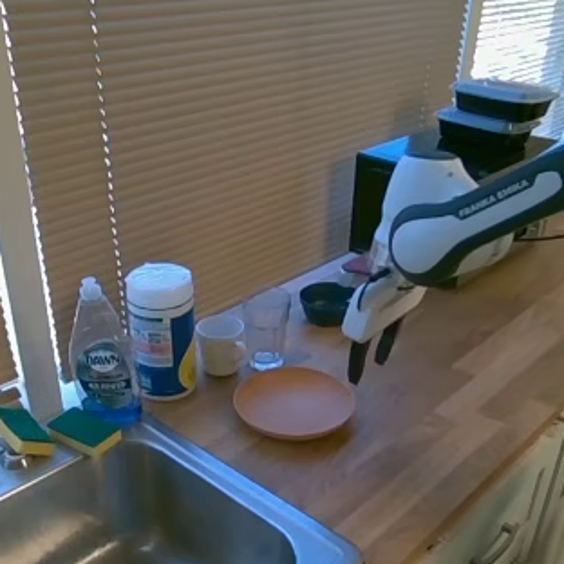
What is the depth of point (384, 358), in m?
1.16
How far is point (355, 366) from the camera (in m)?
1.08
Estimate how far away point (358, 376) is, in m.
1.09
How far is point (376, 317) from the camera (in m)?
1.02
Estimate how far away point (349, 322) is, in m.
1.01
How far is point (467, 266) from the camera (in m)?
0.89
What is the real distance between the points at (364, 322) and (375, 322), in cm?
3.4
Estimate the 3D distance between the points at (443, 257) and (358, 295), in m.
0.16
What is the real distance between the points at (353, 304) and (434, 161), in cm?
21.1
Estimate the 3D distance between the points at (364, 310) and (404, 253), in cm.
13.6
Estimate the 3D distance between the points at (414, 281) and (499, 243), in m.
0.13
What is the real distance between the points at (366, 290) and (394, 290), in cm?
6.7
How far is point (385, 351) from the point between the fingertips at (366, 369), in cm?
4.7
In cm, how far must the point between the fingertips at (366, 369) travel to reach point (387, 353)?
4.7
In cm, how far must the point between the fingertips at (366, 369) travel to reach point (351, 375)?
4.9
